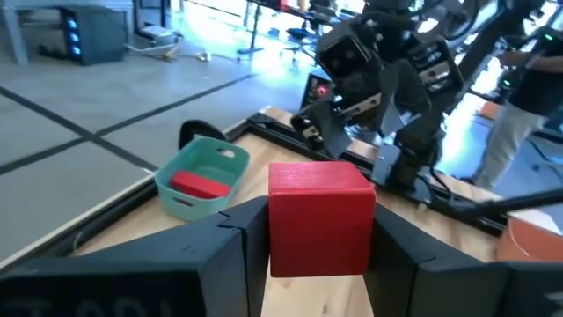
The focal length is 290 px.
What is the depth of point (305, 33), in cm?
439.5
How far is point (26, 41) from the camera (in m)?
2.717
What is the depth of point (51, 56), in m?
2.811
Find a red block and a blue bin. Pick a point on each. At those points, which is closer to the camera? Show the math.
Red block: pixel (321, 201), depth ~ 7.4 cm
Blue bin: pixel (209, 158), depth ~ 52.0 cm
Comparison: 7.4 < 52.0
Closer to the camera: red block
